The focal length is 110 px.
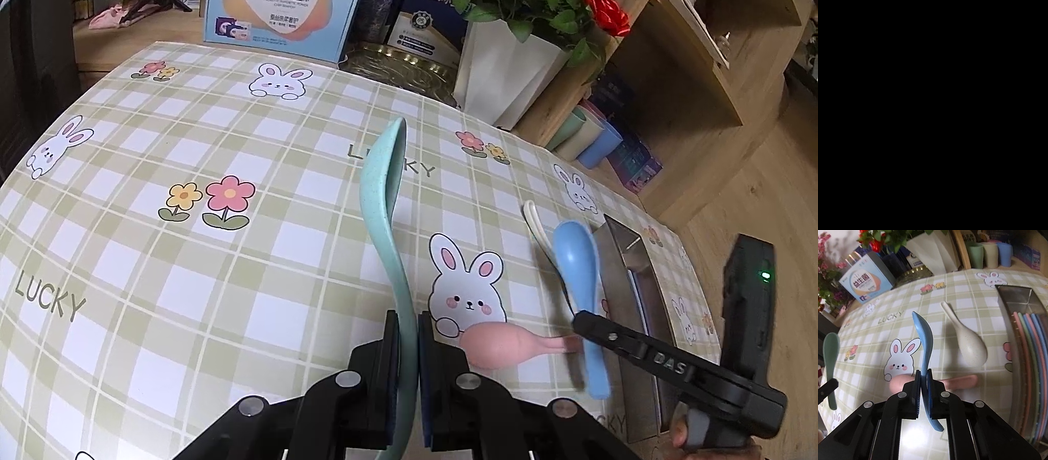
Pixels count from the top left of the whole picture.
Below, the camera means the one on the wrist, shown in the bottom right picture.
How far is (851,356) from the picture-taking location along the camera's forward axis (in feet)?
0.90

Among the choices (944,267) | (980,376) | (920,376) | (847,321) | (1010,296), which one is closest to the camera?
(920,376)

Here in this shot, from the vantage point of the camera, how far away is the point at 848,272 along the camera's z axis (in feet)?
1.12

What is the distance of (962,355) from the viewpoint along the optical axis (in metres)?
0.17

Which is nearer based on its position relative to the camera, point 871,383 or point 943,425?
point 943,425

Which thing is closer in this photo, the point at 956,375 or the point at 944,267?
the point at 956,375

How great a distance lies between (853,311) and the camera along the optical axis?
1.589 ft

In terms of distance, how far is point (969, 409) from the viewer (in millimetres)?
64

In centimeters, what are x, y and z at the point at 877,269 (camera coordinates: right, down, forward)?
(-24.3, -35.2, 36.6)

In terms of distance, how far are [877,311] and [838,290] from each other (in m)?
0.73

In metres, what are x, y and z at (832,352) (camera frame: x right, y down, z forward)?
(-0.186, 0.012, 0.140)

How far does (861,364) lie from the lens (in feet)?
0.78

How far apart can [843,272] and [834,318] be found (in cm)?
55.7

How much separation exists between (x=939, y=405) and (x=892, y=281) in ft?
1.89

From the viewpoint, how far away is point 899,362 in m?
0.20

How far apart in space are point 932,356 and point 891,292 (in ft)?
1.13

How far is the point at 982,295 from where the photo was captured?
0.705 feet
